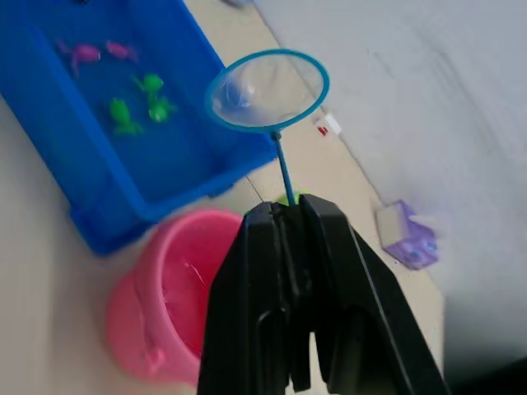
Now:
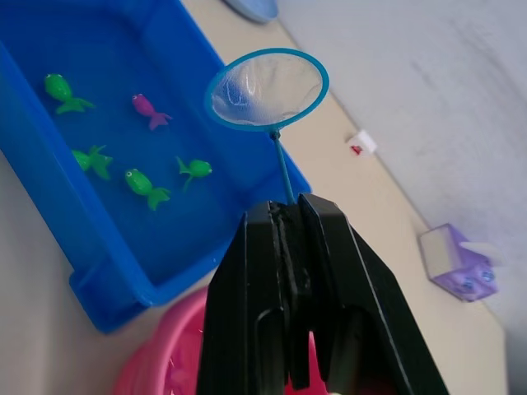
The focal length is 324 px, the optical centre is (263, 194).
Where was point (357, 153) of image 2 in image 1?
[324, 134]
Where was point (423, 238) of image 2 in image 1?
[379, 213]
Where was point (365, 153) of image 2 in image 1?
[330, 135]
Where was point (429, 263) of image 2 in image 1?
[383, 235]
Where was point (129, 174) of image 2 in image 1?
moved
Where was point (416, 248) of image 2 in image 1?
[372, 221]
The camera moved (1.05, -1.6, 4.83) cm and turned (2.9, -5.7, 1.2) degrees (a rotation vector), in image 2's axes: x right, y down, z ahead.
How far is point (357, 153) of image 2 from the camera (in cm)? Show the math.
Same point in image 1: (324, 134)
Lens distortion: small
Corrected for the turn = (324, 134) rotated by (-2.9, 5.7, -1.2) degrees = (356, 148)
Disparity in y = 148 - 153 = -5 px, too small to triangulate
Estimated depth: about 65.2 cm
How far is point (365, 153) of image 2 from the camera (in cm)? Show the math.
Same point in image 1: (330, 135)
Lens distortion: small
Corrected for the turn = (330, 135) rotated by (-2.9, 5.7, -1.2) degrees = (363, 149)
Disparity in y = 149 - 153 = -4 px, too small to triangulate
Estimated depth: about 67.8 cm
